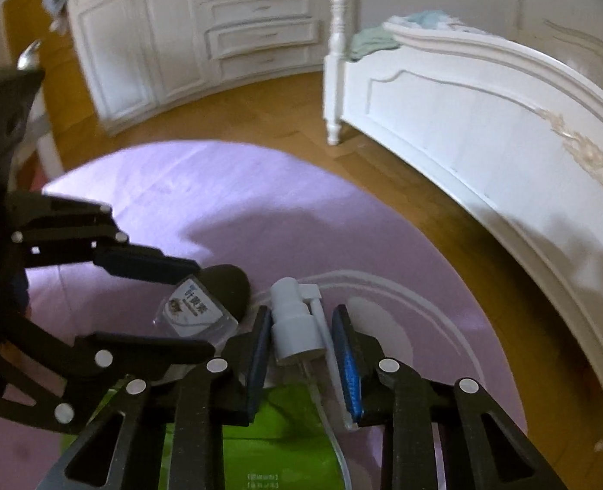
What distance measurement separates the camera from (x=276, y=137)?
134.5cm

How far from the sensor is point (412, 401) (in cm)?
6.0

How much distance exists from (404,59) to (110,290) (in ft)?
3.242

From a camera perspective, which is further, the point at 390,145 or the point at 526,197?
the point at 390,145

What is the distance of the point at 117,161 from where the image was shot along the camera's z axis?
0.233 m

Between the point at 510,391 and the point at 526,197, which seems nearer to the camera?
the point at 510,391

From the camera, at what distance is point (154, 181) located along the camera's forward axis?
0.207m

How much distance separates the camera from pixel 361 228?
0.549 feet

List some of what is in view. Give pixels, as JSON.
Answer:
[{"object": "thin clear tube", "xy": [297, 323]}]

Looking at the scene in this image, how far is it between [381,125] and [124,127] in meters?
1.879

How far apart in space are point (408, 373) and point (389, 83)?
1024 mm

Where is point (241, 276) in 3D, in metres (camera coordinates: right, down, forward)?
(-0.033, 0.017, 0.146)

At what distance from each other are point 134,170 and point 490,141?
33.46 inches

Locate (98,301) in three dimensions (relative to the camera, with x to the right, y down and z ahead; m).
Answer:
(-0.140, 0.038, 0.144)

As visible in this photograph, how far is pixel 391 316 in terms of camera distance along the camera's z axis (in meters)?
0.133

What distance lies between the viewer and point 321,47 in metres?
1.949

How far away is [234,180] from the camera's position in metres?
0.199

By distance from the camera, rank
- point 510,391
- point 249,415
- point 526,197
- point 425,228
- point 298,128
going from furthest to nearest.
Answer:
1. point 298,128
2. point 425,228
3. point 526,197
4. point 510,391
5. point 249,415
